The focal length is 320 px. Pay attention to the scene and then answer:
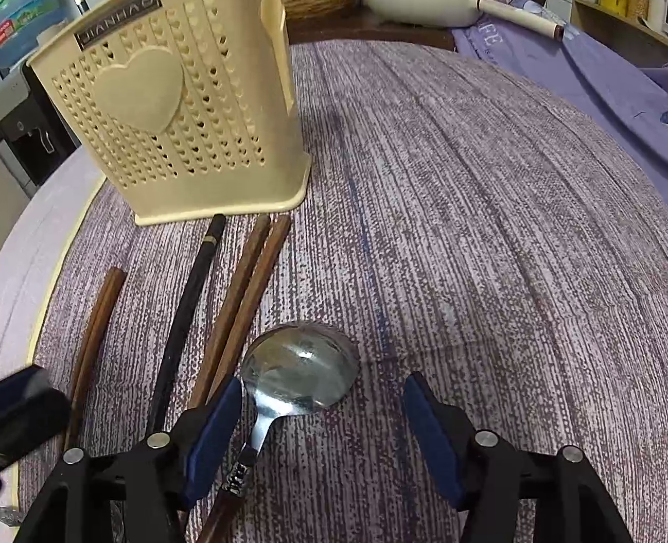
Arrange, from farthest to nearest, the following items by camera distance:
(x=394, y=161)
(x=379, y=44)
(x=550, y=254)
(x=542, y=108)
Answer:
(x=379, y=44) → (x=542, y=108) → (x=394, y=161) → (x=550, y=254)

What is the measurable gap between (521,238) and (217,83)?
180 mm

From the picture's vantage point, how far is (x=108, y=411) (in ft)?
0.406

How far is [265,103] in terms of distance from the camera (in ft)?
0.444

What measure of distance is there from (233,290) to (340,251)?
0.059m

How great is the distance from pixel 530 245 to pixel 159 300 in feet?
0.709

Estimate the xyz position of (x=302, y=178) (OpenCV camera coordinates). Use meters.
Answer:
(-0.020, -0.059, 0.194)

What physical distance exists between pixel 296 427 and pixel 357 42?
54.8cm

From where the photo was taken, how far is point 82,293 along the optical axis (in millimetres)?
174

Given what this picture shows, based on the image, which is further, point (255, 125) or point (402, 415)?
point (255, 125)

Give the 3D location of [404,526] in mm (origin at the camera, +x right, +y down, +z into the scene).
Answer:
(28, 95, 88)

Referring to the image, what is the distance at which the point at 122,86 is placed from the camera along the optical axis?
11.2 centimetres

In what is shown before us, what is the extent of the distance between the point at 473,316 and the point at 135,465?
0.143 meters

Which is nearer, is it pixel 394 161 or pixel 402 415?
pixel 402 415

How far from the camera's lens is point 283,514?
0.095m

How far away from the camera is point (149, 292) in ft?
0.543

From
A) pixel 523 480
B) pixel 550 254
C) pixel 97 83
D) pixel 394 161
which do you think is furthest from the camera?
pixel 394 161

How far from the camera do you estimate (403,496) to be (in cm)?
9.6

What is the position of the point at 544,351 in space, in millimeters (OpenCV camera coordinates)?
(100, 36, 122)

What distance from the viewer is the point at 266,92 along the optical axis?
0.131 meters

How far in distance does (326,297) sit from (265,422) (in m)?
0.065

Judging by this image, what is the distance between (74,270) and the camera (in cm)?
18.8

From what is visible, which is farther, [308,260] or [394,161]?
[394,161]
